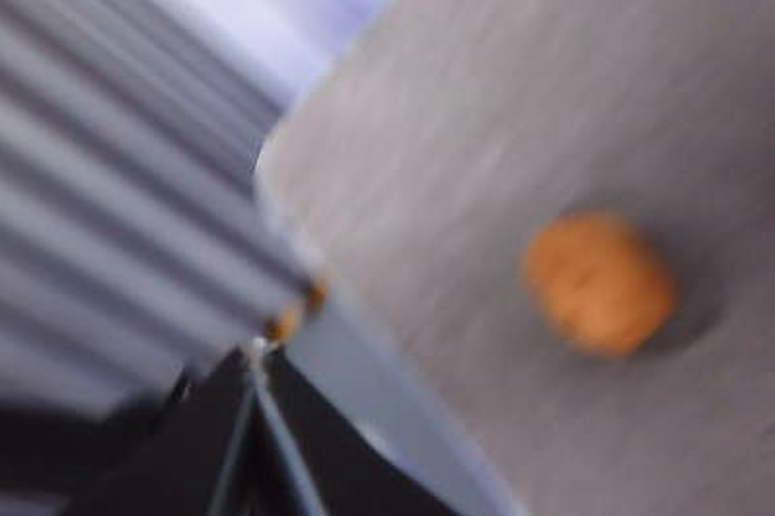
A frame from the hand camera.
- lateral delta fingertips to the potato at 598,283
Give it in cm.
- 17.4cm to the right, approximately.
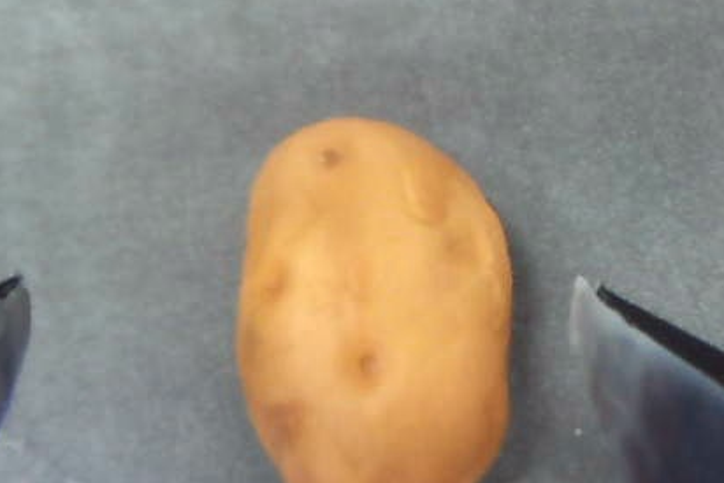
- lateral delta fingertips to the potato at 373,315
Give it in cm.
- 1.1cm to the right, approximately.
